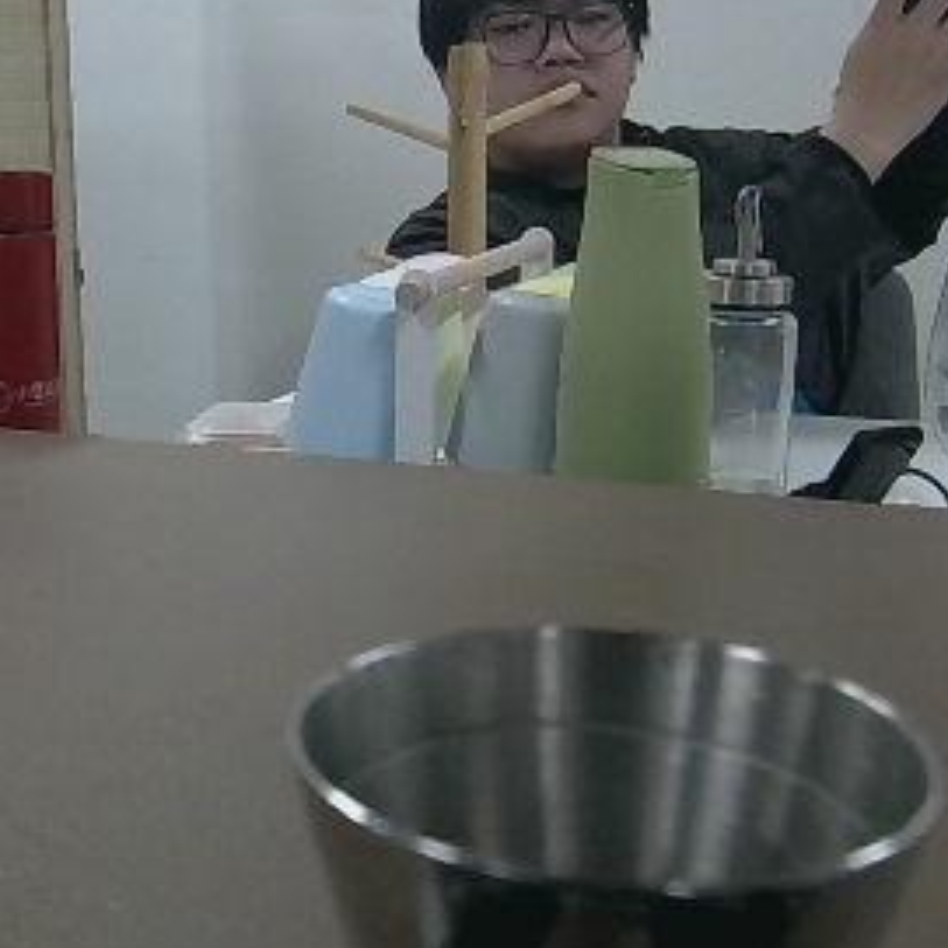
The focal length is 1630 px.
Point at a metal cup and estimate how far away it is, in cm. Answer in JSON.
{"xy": [617, 848], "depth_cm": 13.8}
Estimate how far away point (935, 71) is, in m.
1.32
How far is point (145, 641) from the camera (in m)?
0.49
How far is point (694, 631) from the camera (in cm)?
49.1
